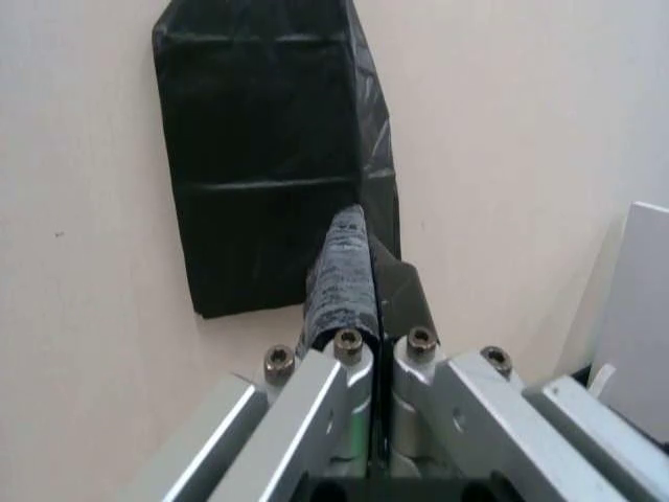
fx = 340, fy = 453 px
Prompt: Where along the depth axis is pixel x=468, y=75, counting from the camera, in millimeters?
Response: 529 mm

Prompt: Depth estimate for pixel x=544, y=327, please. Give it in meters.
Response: 0.797 m

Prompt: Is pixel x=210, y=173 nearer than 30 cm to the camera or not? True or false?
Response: false

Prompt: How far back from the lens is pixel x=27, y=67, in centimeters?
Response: 31.0 cm

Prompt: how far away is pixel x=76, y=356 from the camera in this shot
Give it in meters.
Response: 0.389 m

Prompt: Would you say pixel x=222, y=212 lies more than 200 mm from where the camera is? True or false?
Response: true

